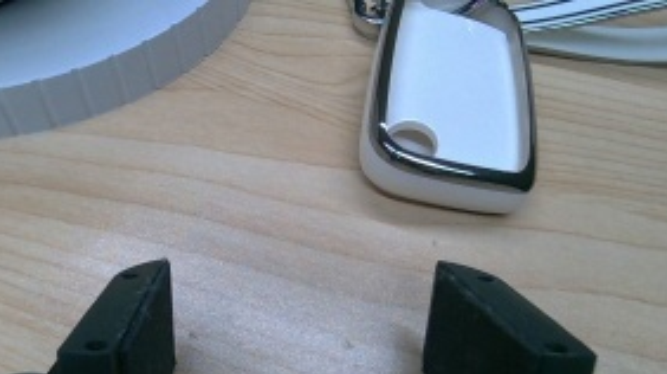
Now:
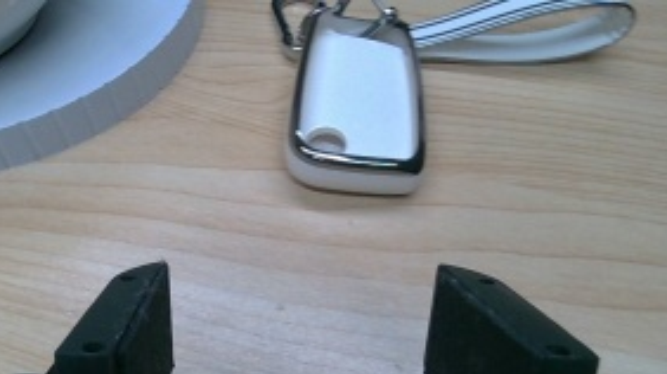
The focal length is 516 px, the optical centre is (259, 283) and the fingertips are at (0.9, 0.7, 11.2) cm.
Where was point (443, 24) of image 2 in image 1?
[551, 8]
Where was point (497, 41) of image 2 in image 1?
[608, 34]
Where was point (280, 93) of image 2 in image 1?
[349, 74]
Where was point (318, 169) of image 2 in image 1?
[401, 173]
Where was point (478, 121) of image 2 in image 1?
[587, 131]
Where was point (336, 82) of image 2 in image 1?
[425, 67]
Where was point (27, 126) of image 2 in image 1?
[43, 86]
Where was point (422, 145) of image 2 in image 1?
[532, 157]
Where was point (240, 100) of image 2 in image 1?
[300, 78]
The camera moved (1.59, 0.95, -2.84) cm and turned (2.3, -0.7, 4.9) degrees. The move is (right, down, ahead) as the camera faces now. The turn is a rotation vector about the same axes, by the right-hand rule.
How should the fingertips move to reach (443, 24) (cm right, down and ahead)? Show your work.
Same point in image 1: (551, 8)
Lens distortion: small
Corrected for the turn = (551, 8) rotated by (-2.3, 0.7, -4.9) degrees = (530, 9)
Parallax in x = 530 - 443 = 87 px
Pixels from centre = 530 - 259 = 271 px
Depth = (focal length × move right - pixels from centre × move ahead) / parallax = (516 × 1.59 - 271 × (-2.84)) / 87 = (820.44 - (-769.64)) / 87 = 1590.08 / 87 = 18.3 cm
Right of the camera = (x - centre x) × depth / focal length = (443 - 259) × 18.3 / 516 = 6.5 cm
Down from the camera = (y - centre y) × depth / focal length = (24 - 283) × 18.3 / 516 = -9.2 cm
From the fingertips = (right, down, depth) - fingertips = (6.5, -9.2, 18.3) - (0.9, 0.7, 11.2) = (5.6, -9.9, 7.1) cm
Between the fingers? no
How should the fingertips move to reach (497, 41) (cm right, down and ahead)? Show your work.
Same point in image 1: (608, 34)
Lens distortion: small
Corrected for the turn = (608, 34) rotated by (-2.3, 0.7, -4.9) degrees = (589, 29)
Parallax in x = 589 - 497 = 92 px
Pixels from centre = 589 - 259 = 330 px
Depth = (focal length × move right - pixels from centre × move ahead) / parallax = (516 × 1.59 - 330 × (-2.84)) / 92 = (820.44 - (-937.2)) / 92 = 1757.64 / 92 = 19.1 cm
Right of the camera ≈ 8.9 cm
Down from the camera ≈ -9.1 cm
From the fingertips = (right, down, depth) - fingertips = (8.9, -9.1, 19.1) - (0.9, 0.7, 11.2) = (8.0, -9.8, 7.9) cm
Between the fingers? no
